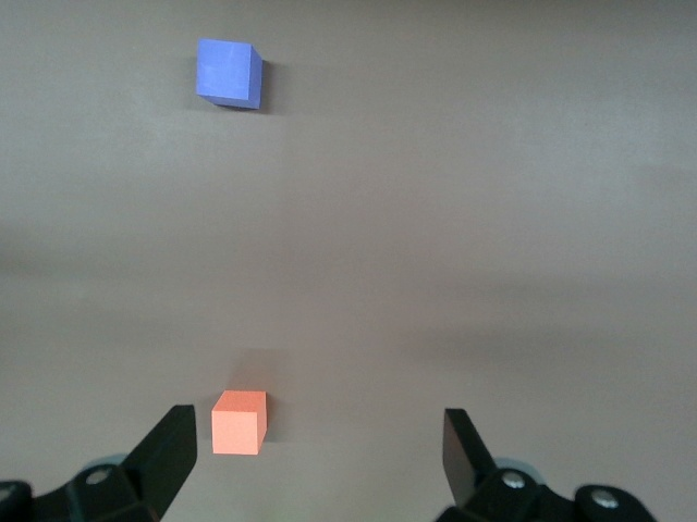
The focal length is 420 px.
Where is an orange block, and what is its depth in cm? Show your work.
Location: (240, 422)
Edges: (239, 390), (239, 454)
Apparent size = 454 - 390 = 64 px
Real size ≈ 8.3 cm
Depth = focal length · real size / apparent size = 420 · 8.3 / 64 = 54.5 cm
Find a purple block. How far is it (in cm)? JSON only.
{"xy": [230, 73], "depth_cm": 47.2}
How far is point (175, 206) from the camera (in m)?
0.56
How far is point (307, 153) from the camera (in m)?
0.55
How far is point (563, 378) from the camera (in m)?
0.60
